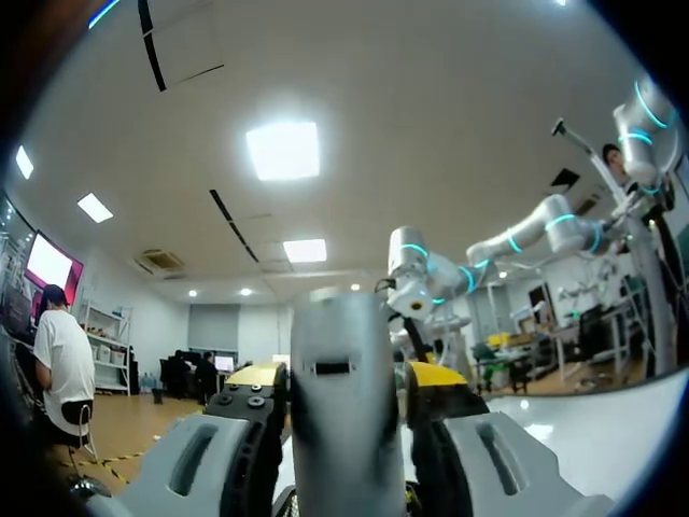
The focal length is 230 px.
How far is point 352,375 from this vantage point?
81 mm

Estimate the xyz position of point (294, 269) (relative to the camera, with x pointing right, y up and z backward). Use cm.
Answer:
(-98.8, -5.5, -398.2)

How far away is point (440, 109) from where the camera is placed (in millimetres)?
1451

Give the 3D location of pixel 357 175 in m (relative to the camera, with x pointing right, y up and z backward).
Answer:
(0.079, 0.921, -2.165)

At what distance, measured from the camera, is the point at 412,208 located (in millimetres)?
2709

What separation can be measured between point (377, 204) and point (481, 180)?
4.310 ft

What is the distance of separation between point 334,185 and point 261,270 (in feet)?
7.698

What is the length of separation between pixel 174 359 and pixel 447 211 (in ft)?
20.011

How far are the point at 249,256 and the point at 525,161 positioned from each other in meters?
4.106

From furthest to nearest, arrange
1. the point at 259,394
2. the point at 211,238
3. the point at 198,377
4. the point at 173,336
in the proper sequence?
the point at 173,336 > the point at 198,377 > the point at 211,238 > the point at 259,394

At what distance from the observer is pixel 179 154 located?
58.40 inches

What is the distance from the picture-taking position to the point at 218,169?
179.2 centimetres

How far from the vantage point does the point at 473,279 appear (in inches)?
25.83

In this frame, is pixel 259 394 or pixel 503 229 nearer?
pixel 259 394

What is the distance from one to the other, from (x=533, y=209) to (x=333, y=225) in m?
3.167

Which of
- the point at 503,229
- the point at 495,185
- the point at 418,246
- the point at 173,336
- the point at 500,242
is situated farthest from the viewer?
the point at 173,336

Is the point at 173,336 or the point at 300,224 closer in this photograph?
the point at 300,224

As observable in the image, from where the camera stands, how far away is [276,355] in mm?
4616

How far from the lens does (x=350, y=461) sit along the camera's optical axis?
0.065 metres

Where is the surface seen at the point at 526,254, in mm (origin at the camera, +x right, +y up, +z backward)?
(3857, 262, -3881)

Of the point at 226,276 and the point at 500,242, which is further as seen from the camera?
the point at 226,276

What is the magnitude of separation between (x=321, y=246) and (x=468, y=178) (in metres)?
2.221

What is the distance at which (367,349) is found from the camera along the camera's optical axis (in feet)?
0.286
